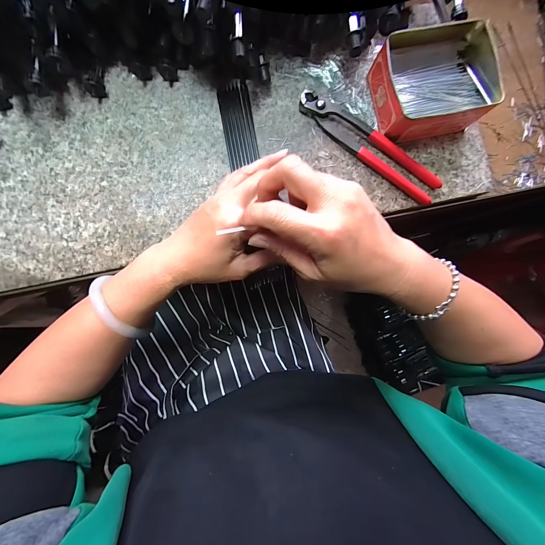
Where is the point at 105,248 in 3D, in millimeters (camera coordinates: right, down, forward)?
(-192, -27, 281)

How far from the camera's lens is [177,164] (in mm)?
289

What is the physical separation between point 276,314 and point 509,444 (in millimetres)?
300

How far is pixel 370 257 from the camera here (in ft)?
0.555

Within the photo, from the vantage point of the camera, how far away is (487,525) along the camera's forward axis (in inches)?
6.19

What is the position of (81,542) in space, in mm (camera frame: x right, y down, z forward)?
(-120, 170, 154)

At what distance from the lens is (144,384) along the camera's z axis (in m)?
0.393

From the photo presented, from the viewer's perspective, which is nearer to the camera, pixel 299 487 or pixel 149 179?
pixel 299 487

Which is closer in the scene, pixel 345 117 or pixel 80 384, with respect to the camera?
pixel 80 384

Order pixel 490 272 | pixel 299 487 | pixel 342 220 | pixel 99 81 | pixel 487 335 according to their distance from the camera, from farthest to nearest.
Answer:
pixel 490 272 → pixel 99 81 → pixel 487 335 → pixel 299 487 → pixel 342 220

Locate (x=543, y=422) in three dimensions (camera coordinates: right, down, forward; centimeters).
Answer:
(20.8, 11.5, 18.8)

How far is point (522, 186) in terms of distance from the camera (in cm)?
33.7

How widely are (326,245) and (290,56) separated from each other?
289 mm

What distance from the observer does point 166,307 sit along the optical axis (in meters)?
0.418

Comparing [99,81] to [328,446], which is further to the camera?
[99,81]

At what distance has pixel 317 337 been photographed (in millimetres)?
467

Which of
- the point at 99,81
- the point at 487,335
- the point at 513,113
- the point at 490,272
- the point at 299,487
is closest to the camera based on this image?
the point at 299,487

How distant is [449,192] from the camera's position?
0.307 m

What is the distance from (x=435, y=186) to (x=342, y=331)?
88.3cm

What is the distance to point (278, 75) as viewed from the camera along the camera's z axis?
30.0 cm

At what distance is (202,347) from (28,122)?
37.6cm

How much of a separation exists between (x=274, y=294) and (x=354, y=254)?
0.894 ft

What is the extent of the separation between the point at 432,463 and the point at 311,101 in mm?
374
